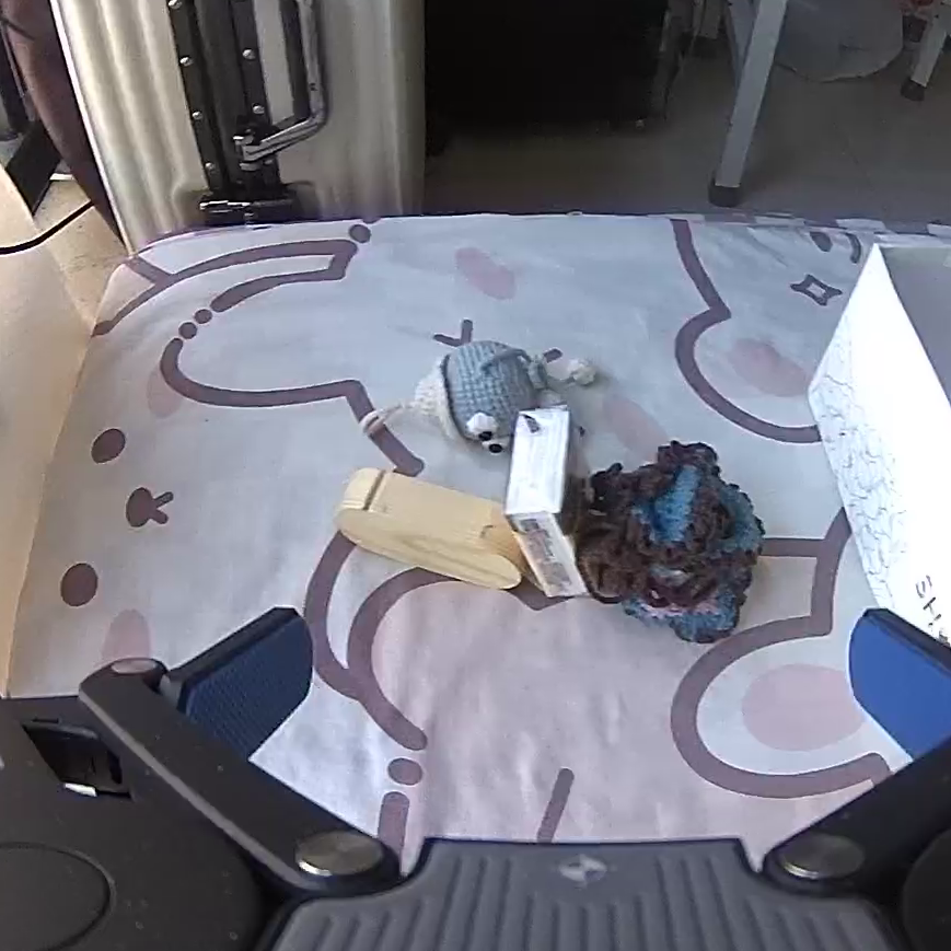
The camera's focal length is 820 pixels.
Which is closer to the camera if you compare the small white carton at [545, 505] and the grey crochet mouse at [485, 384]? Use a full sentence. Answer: Looking at the small white carton at [545, 505] and the grey crochet mouse at [485, 384], what sits nearer the lens is the small white carton.
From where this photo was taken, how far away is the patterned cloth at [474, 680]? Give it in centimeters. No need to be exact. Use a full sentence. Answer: Relative to the camera, the patterned cloth at [474, 680] sits at a depth of 35 cm.
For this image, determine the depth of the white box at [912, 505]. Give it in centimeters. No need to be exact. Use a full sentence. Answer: The white box at [912, 505] lies at roughly 35 cm from the camera.
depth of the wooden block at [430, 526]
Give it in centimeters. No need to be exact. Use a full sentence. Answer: The wooden block at [430, 526] is at a depth of 35 cm.
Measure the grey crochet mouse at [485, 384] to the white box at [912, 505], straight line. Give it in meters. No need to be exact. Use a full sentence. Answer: The white box at [912, 505] lies at a distance from the grey crochet mouse at [485, 384] of about 0.21 m.
